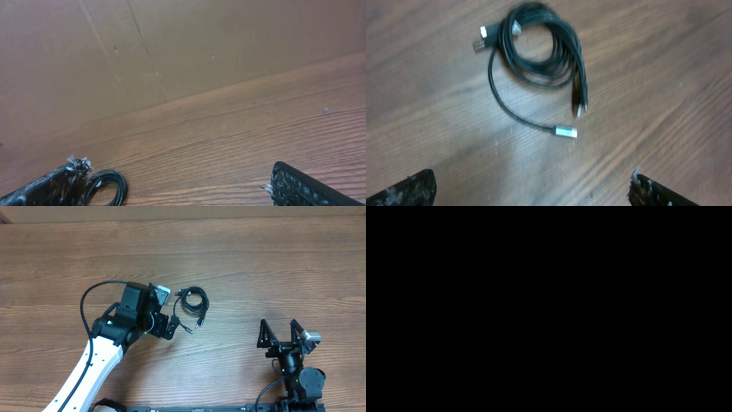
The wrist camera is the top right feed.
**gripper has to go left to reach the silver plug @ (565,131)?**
Nope

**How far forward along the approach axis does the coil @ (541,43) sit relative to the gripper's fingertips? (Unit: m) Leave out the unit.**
0.210

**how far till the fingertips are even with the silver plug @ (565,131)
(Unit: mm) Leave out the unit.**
148

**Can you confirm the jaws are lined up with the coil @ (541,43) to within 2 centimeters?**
Nope

